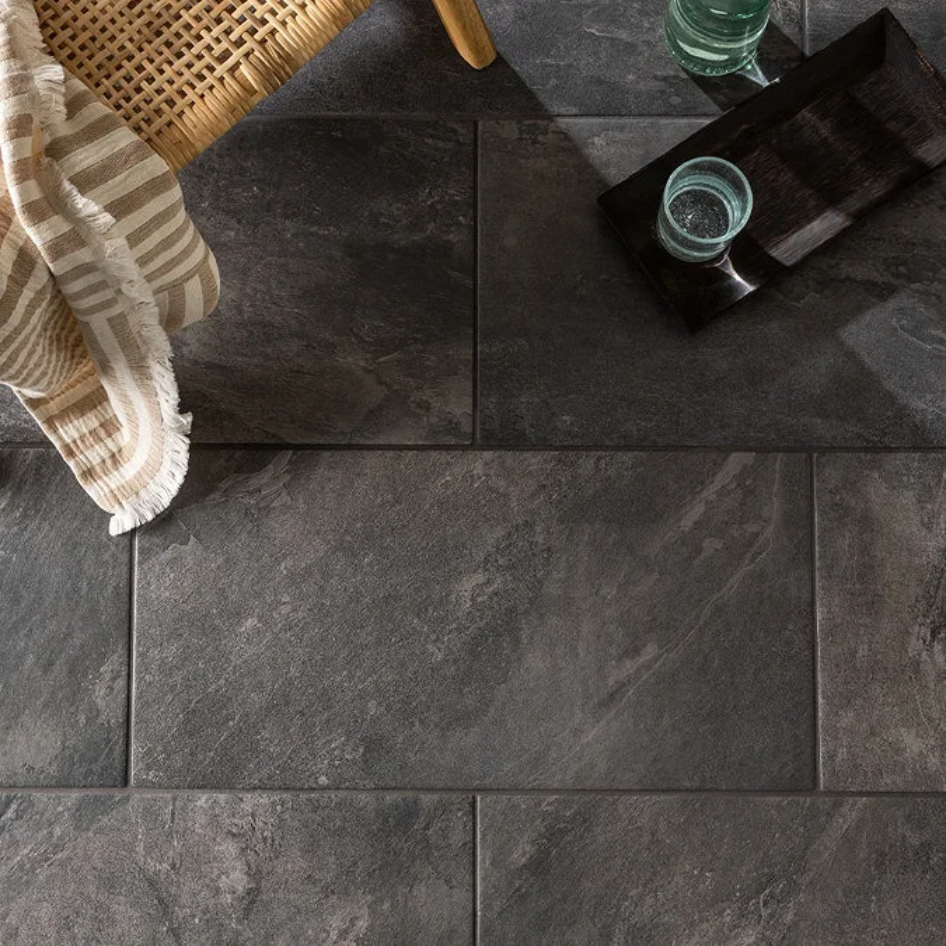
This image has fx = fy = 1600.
gripper aperture needed for the clear drinking glass at pixel (702, 209), in m?
=> 0.07 metres
So how far away from us is the dark stone-effect floor tile at pixel (475, 624) in this picture, in m?
=> 1.37 metres
Depth to the clear drinking glass at pixel (702, 209), please. I need it in m.
=> 1.35 metres
Okay, and how long is the dark stone-effect floor tile at pixel (475, 624), in m?
=> 0.58 metres
